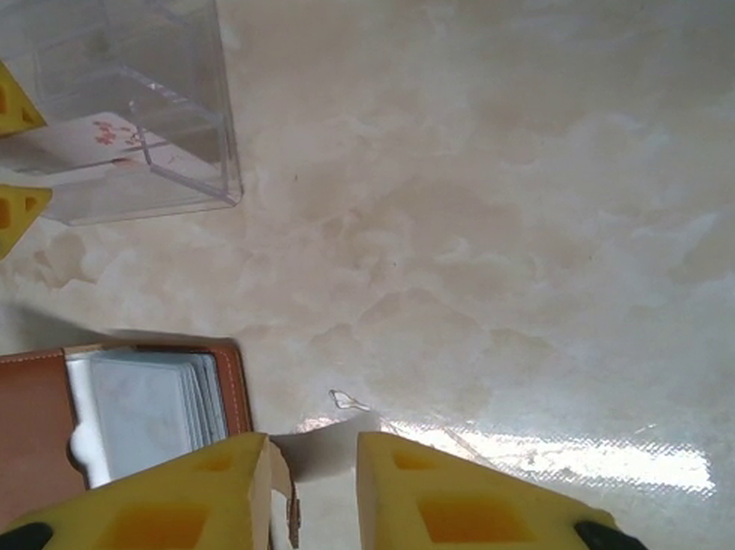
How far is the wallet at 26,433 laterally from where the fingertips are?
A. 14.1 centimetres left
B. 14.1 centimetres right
A. 14.1 centimetres left
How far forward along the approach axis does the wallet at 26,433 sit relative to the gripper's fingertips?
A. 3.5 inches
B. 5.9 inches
B. 5.9 inches
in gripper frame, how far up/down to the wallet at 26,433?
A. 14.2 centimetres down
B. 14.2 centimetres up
A. 14.2 centimetres down
